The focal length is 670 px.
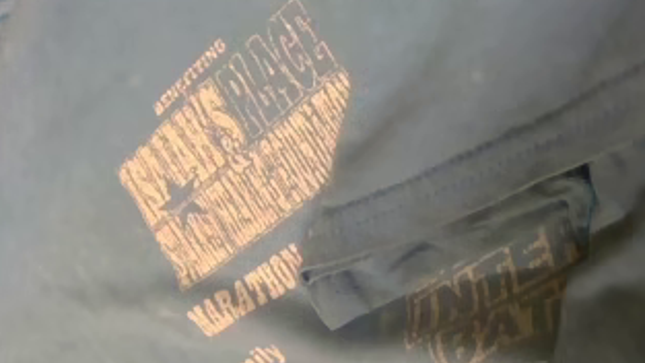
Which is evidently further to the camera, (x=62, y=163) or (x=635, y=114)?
(x=62, y=163)

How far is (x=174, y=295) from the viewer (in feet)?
0.787

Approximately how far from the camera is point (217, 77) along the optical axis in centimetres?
21.4

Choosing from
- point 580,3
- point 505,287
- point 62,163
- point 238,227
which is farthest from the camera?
point 62,163

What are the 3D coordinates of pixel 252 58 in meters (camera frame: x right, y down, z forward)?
(-0.022, -0.037, 0.209)

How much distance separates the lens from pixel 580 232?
0.183 metres

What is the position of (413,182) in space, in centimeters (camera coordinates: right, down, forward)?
(2.6, 0.1, 19.8)

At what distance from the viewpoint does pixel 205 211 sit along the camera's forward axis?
8.91 inches

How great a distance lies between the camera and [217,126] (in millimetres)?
218

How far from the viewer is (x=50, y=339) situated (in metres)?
0.269

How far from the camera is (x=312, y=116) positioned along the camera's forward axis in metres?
0.205

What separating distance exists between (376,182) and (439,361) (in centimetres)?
6.0

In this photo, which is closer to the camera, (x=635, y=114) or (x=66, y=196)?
(x=635, y=114)

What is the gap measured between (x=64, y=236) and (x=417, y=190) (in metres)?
0.140

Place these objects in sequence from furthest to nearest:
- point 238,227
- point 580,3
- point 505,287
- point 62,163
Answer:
point 62,163 > point 238,227 > point 505,287 > point 580,3

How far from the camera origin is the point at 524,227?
0.189 metres

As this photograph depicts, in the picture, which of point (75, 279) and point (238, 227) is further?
point (75, 279)

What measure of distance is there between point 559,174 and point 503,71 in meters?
0.031

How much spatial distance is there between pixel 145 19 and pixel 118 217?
0.233 ft

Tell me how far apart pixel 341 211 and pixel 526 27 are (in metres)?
0.074

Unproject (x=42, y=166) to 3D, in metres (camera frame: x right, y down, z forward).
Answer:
(-0.106, -0.006, 0.249)

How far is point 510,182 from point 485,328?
0.045 meters

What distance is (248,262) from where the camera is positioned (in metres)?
0.225
